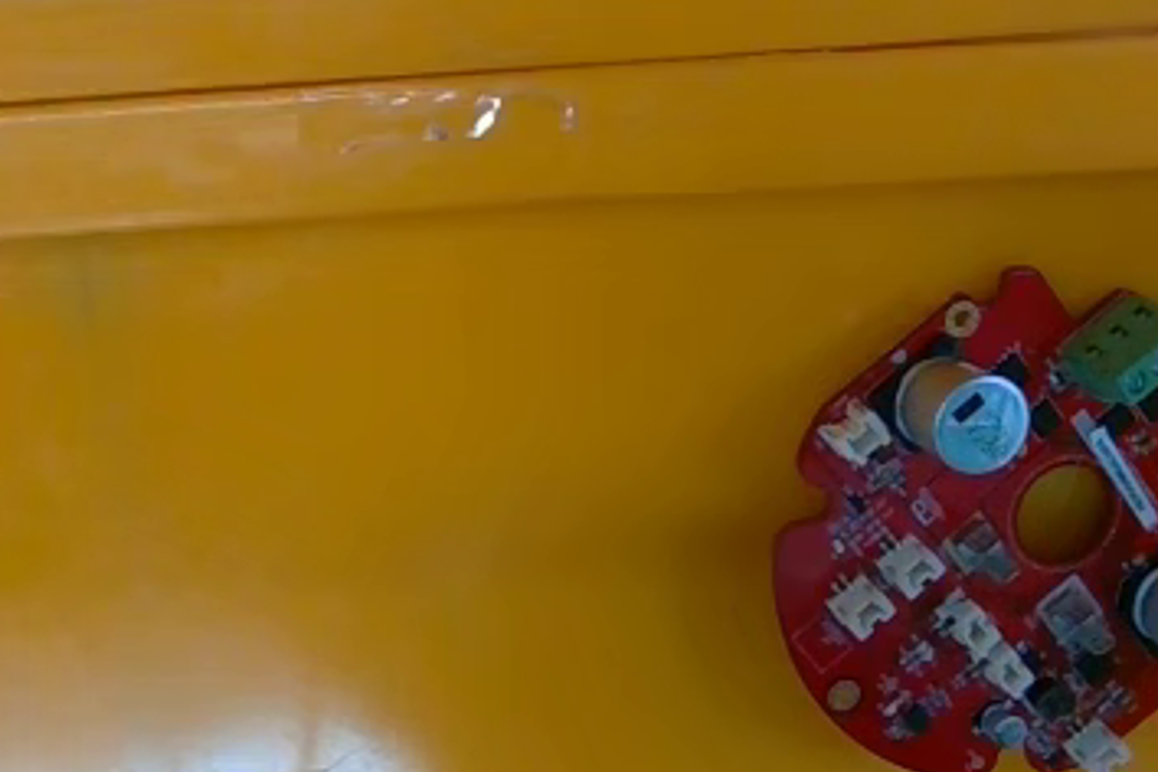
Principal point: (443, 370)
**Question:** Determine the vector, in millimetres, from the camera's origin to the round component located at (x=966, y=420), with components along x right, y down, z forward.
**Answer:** (81, 8, 199)

